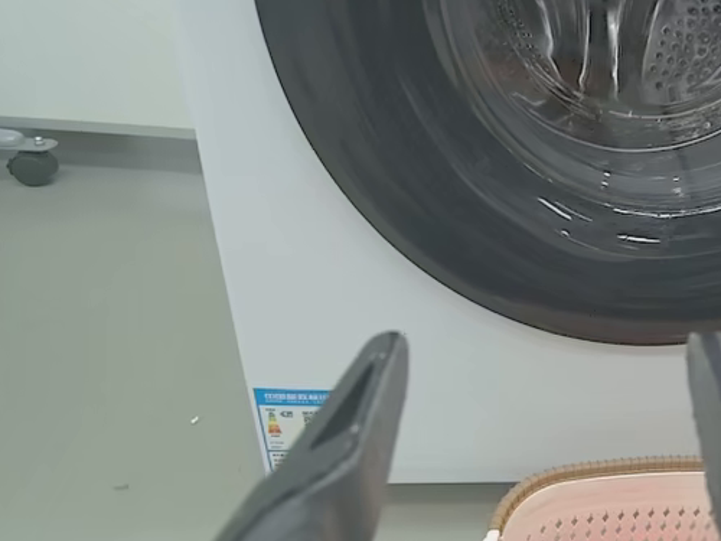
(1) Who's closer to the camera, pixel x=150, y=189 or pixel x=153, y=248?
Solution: pixel x=153, y=248
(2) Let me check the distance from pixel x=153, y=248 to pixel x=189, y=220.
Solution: 3.6 inches
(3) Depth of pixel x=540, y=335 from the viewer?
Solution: 20.5 inches
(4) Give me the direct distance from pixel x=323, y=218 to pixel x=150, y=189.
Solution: 32.7 inches
